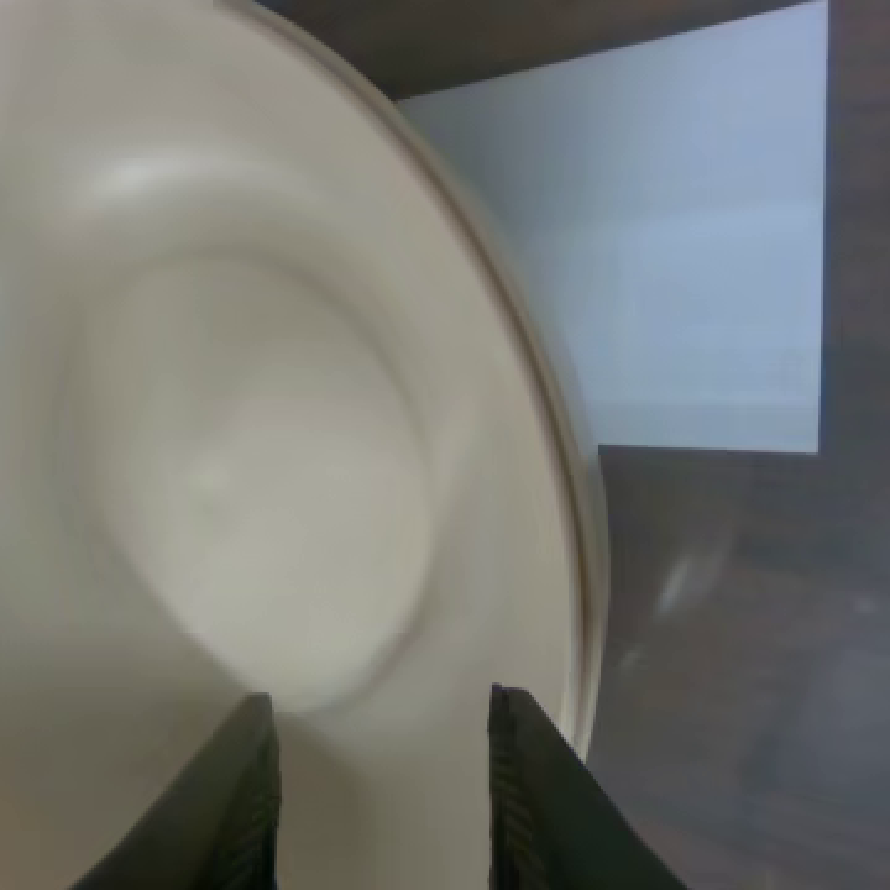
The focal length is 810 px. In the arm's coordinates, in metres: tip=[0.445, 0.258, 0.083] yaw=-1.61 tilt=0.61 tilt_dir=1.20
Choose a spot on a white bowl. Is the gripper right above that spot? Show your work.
White bowl: at (176, 431)
Spot straight below the gripper: (600, 526)
Offset right in the picture ≈ -0.110 m
Offset up in the picture ≈ 0.008 m
Picture right, in the arm's axes = (cos(yaw), sin(yaw)) = (cos(-1.61), sin(-1.61)) = (-0.039, -0.999)
Picture up, in the arm's axes = (-sin(yaw), cos(yaw)) = (0.999, -0.039)
Move = offset right × picture right + offset up × picture up = -0.110 × (-0.039, -0.999) + 0.008 × (0.999, -0.039) = (0.012, 0.110) m
Goal = tip + move = (0.445, 0.258) + (0.012, 0.110) = (0.457, 0.368) m
Distance to move = √(0.012² + 0.110²) = 0.111 m
Lined up (within 0.02 m)? 0.111 ≥ 0.02, so no
